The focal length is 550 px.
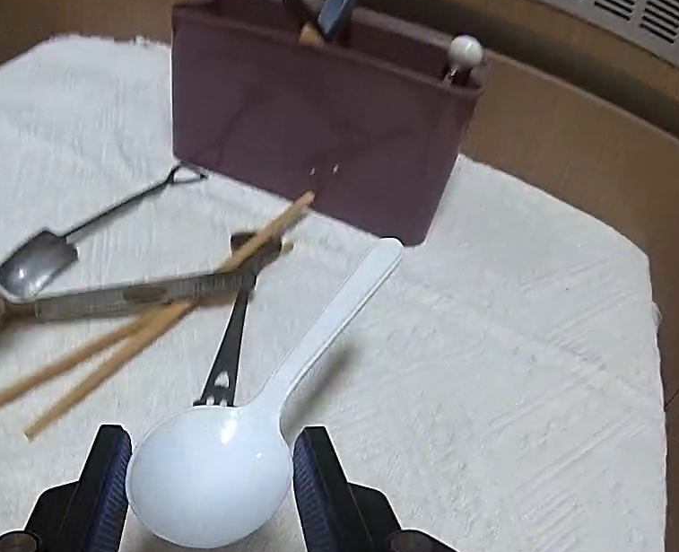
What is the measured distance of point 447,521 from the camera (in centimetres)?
20.5

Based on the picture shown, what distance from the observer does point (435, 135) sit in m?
0.291

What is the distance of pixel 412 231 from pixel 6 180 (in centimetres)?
25.7

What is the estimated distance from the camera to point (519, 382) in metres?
0.270

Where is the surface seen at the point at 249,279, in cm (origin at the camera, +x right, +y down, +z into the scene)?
(-4.5, 0.2, 27.7)

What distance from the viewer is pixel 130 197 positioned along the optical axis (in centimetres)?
30.7

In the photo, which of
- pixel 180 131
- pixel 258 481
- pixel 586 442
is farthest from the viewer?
pixel 180 131

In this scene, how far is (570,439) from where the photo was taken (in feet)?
0.821

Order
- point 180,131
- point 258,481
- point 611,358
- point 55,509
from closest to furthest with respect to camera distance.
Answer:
point 55,509 < point 258,481 < point 611,358 < point 180,131

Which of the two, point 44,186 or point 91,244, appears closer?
point 91,244

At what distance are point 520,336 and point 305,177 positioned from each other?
157 millimetres

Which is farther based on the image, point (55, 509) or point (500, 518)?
point (500, 518)

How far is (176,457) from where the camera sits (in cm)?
13.0

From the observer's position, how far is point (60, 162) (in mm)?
325

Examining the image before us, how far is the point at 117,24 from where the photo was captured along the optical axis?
487mm

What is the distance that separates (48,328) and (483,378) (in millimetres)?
212

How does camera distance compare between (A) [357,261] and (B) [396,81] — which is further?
(A) [357,261]

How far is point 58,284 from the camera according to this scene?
24.8cm

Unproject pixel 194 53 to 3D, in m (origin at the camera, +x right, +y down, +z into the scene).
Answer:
(-0.082, -0.136, 0.307)

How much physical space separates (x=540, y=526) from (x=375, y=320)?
0.130 m

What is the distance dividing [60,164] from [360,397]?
244mm

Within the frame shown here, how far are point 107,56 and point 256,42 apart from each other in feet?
0.848

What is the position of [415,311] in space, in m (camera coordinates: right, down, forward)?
(0.041, 0.018, 0.292)
